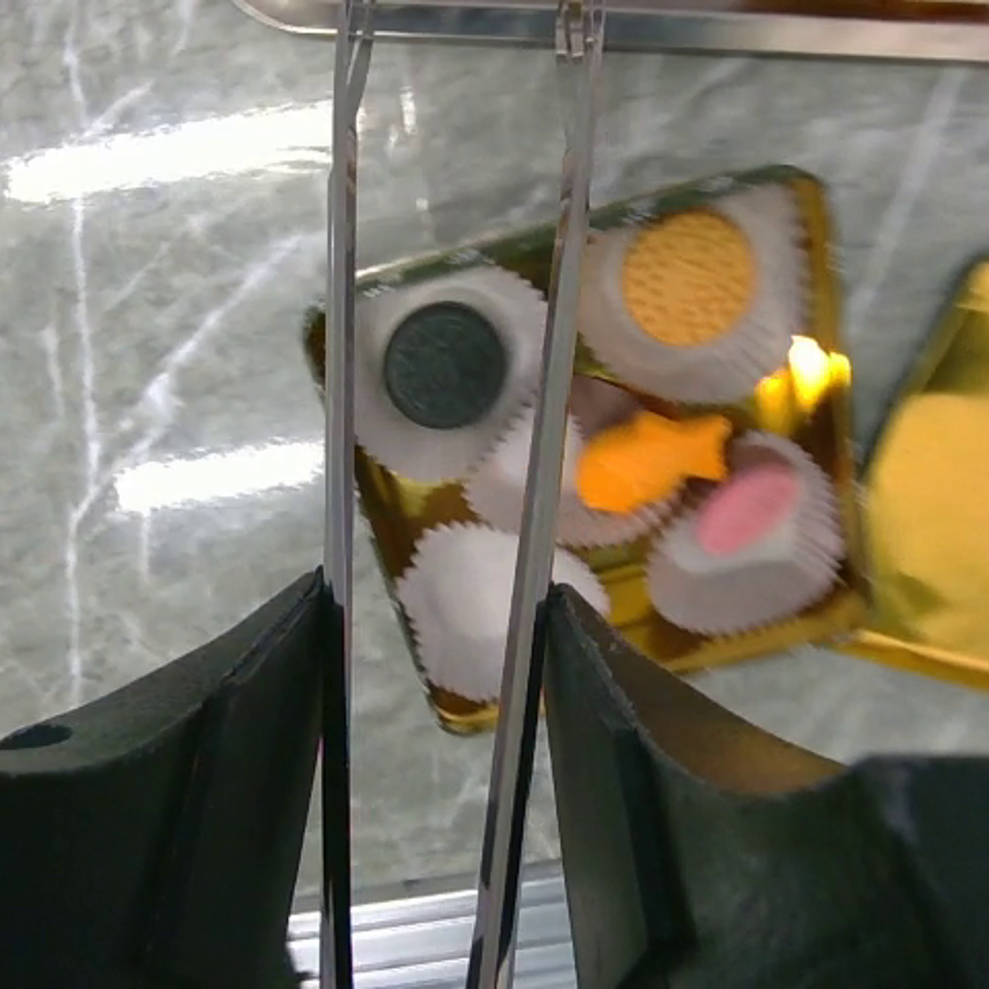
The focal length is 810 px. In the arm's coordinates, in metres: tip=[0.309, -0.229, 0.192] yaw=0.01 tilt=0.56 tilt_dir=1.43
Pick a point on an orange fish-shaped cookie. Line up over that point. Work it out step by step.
Orange fish-shaped cookie: pixel (635, 462)
Spot straight below the gripper: (419, 412)
Offset right in the picture ≈ 0.078 m
Offset up in the picture ≈ -0.016 m
Picture right, in the arm's axes = (cos(yaw), sin(yaw)) = (cos(0.01), sin(0.01)) = (1.000, 0.010)
Picture up, in the arm's axes = (-sin(yaw), cos(yaw)) = (-0.010, 1.000)
Move = offset right · picture right + offset up · picture up = 0.078 · (1.000, 0.010) + (-0.016) · (-0.010, 1.000) = (0.078, -0.015) m
Target = tip + move = (0.309, -0.229) + (0.078, -0.015) = (0.387, -0.244) m
Length of the move = √(0.078² + (-0.015)²) = 0.079 m
Already lined up (within 0.02 m)? 0.079 ≥ 0.02, so no
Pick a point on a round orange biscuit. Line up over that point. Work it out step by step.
Round orange biscuit: pixel (687, 273)
Spot straight below the gripper: (419, 412)
Offset right in the picture ≈ 0.095 m
Offset up in the picture ≈ 0.050 m
Picture right, in the arm's axes = (cos(yaw), sin(yaw)) = (cos(0.01), sin(0.01)) = (1.000, 0.010)
Picture up, in the arm's axes = (-sin(yaw), cos(yaw)) = (-0.010, 1.000)
Move = offset right · picture right + offset up · picture up = 0.095 · (1.000, 0.010) + 0.050 · (-0.010, 1.000) = (0.095, 0.051) m
Target = tip + move = (0.309, -0.229) + (0.095, 0.051) = (0.404, -0.178) m
Length of the move = √(0.095² + 0.051²) = 0.108 m
Already lined up (within 0.02 m)? 0.108 ≥ 0.02, so no
